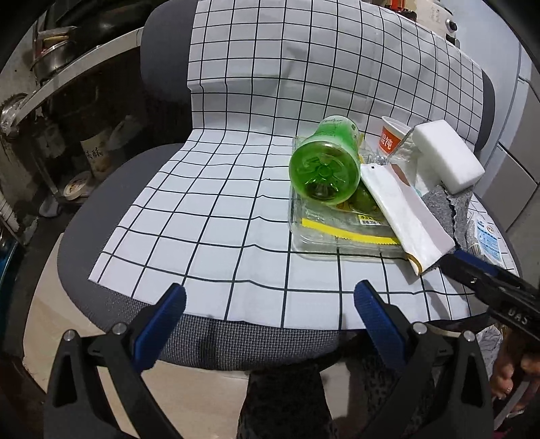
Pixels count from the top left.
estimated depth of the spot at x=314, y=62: 270 millimeters.
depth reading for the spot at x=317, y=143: 163 millimeters.
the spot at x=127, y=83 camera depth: 594 millimeters.
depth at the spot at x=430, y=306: 147 millimeters.
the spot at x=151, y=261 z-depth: 184 millimeters.
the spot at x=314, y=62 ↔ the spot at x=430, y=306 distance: 392 millimeters.
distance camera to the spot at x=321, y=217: 190 millimeters.
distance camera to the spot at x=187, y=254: 194 millimeters.
